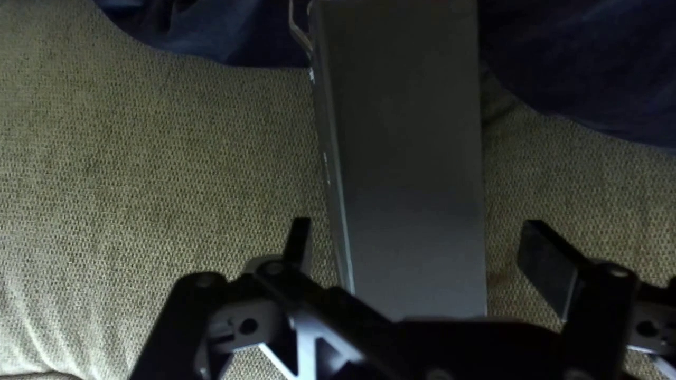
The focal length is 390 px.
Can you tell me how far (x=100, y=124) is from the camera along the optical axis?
0.278 metres

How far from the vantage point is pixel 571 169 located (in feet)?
0.914

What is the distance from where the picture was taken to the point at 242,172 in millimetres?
273

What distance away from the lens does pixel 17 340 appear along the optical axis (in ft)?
0.947

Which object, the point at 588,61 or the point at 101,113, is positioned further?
the point at 101,113

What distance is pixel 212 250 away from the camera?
266 mm

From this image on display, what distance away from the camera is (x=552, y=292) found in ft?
0.447

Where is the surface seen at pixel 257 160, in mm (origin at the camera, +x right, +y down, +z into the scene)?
(-59, -22, 275)

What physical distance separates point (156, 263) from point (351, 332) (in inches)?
8.91

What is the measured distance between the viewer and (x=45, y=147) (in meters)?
0.276

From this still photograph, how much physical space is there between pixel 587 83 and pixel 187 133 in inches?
9.98

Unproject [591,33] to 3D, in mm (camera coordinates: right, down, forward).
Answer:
(126, -80, 195)

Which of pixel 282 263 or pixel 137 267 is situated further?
pixel 137 267

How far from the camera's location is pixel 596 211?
10.46 inches

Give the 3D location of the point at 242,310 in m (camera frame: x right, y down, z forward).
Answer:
(-0.028, 0.034, 0.112)

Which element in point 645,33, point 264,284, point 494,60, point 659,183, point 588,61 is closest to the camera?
point 264,284

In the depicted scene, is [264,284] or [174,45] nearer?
[264,284]

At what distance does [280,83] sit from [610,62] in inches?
8.11

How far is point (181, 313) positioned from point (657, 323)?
0.131 meters

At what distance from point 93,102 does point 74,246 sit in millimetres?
104

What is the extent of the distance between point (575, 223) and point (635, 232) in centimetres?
3.5

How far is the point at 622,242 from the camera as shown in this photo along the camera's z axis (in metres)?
0.258

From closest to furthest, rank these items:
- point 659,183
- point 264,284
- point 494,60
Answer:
point 264,284
point 494,60
point 659,183
